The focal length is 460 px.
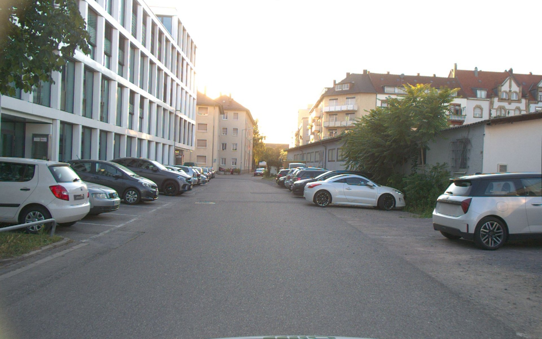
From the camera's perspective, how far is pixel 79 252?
7774mm

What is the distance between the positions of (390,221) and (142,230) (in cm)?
708

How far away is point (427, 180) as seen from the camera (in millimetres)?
18624

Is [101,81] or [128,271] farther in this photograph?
[101,81]

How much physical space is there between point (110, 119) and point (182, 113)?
920 inches

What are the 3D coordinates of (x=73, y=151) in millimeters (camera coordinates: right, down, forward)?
(-11522, -825, 26019)

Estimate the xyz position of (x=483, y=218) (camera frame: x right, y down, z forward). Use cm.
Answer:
(409, 97, 896)

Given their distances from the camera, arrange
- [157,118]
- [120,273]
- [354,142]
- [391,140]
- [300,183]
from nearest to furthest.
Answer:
[120,273] → [391,140] → [300,183] → [354,142] → [157,118]

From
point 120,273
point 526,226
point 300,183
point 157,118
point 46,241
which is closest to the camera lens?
point 120,273

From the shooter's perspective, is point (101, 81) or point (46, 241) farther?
point (101, 81)

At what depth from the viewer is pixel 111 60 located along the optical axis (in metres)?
31.5

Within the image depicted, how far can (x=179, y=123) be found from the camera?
53.1 metres

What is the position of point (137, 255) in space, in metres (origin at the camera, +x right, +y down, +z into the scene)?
(-2.33, 1.43, 7.72)

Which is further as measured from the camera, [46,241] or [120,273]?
[46,241]

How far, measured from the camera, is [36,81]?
8.67 meters

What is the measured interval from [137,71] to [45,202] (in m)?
29.4

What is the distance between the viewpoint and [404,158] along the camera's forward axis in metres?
22.1

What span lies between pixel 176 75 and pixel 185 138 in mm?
8717

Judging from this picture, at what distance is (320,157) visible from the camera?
42910 millimetres

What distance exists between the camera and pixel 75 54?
8756mm

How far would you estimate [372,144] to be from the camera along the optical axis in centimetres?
2210

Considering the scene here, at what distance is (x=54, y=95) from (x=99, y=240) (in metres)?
16.7

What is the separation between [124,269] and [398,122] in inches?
577
